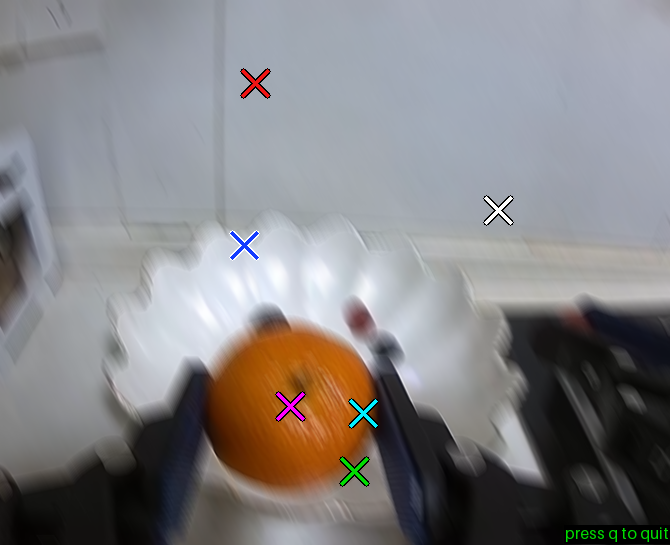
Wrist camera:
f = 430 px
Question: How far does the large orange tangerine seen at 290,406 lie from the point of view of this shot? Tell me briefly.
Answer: Close to 3.7 inches.

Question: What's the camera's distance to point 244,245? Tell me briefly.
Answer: Around 15.0 inches.

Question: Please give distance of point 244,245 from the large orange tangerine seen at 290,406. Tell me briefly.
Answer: Somewhere around 11.8 inches.

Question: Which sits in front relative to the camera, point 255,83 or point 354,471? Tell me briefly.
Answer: Looks like point 354,471.

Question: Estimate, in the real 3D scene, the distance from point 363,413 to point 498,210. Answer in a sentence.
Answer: It comes to 15.5 inches.

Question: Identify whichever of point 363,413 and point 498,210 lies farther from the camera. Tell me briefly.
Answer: Point 498,210, I'd say.

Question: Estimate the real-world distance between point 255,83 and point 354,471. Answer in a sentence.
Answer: I'd say 12.5 inches.

